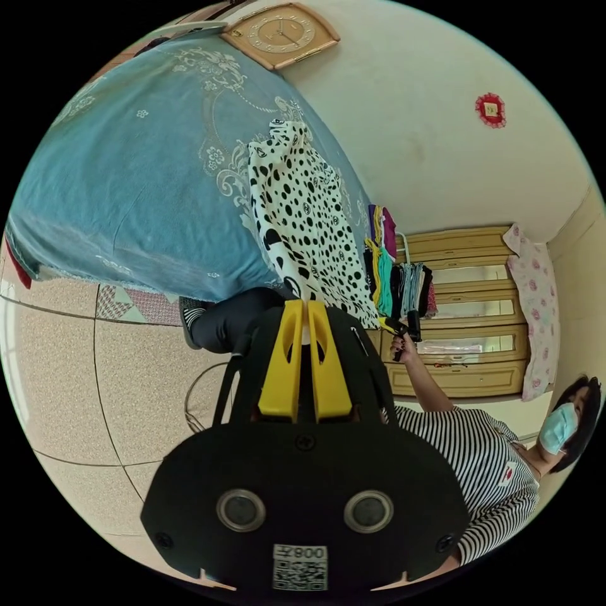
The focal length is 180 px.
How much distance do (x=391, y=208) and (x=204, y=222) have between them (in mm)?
1492

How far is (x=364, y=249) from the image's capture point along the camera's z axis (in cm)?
82.4

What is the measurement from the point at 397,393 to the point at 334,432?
6.147 feet

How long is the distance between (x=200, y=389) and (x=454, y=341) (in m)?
1.889

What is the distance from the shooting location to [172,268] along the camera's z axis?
0.657 feet

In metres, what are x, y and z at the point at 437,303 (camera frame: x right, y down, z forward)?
(1.206, -0.044, 1.372)

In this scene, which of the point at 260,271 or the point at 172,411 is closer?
the point at 260,271

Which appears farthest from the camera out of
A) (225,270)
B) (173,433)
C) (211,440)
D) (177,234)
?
(173,433)

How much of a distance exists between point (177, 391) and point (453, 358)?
1.940m

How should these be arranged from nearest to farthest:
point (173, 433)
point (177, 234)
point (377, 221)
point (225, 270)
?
point (177, 234) → point (225, 270) → point (173, 433) → point (377, 221)

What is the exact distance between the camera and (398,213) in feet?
4.171

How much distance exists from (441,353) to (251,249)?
177.1 cm

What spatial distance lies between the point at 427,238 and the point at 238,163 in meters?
1.841

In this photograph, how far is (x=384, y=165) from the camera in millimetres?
804

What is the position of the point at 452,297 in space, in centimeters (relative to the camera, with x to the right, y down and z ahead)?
(133.4, -10.1, 129.0)

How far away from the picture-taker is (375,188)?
3.344 ft

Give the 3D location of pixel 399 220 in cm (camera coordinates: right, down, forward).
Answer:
(84.7, -79.9, 137.1)

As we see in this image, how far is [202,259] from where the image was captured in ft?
0.678

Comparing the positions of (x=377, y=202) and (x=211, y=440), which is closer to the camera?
(x=211, y=440)

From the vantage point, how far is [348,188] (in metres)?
0.721

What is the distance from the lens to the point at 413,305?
91.6 centimetres

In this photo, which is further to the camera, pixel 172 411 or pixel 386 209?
pixel 386 209

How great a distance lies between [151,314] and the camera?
0.444 m
